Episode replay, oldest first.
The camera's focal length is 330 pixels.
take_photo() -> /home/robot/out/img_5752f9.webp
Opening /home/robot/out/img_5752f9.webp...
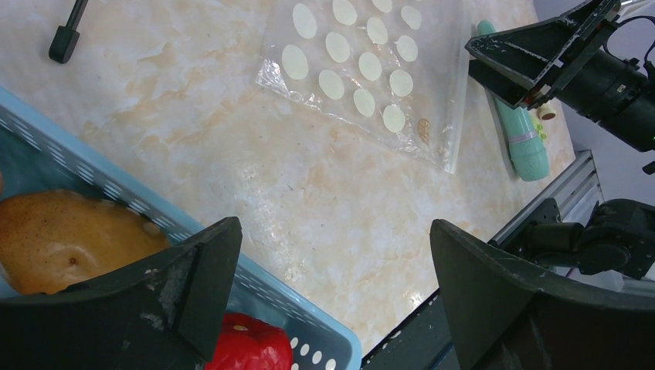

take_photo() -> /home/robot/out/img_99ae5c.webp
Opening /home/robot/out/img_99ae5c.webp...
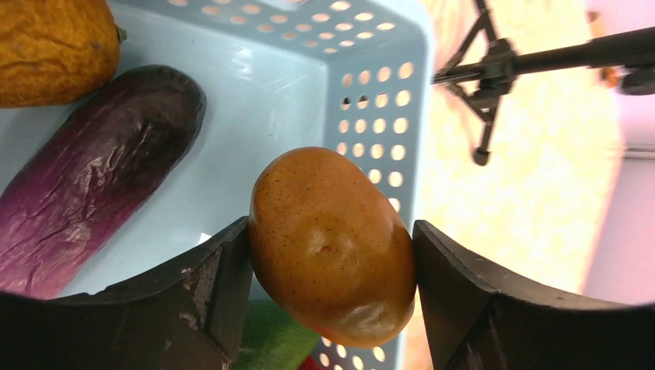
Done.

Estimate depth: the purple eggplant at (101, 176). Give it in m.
0.128 meters.
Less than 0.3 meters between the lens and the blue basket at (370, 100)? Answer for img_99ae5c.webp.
Yes.
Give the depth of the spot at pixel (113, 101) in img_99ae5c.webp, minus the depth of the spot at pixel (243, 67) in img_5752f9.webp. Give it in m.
-0.145 meters.
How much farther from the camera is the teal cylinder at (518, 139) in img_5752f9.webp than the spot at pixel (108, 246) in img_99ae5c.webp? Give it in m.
0.304 meters.
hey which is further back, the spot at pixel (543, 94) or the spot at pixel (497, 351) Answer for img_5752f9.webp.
The spot at pixel (543, 94).
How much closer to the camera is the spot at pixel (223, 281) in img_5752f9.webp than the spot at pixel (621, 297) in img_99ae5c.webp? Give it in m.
0.522 meters.
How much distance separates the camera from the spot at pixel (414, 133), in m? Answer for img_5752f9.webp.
0.384 meters.
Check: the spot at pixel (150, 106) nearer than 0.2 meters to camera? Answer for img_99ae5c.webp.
Yes.
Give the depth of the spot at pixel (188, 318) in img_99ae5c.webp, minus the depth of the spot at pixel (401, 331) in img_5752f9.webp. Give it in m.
-0.264 meters.
